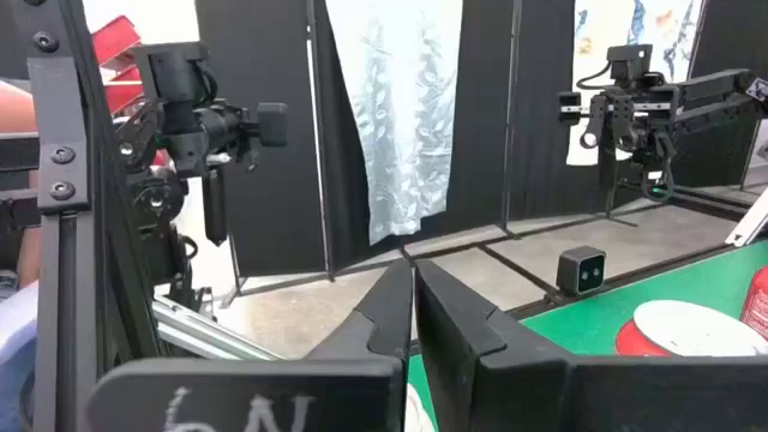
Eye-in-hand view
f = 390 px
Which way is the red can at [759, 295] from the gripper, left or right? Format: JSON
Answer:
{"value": "right"}
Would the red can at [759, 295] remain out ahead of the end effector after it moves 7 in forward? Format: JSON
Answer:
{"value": true}
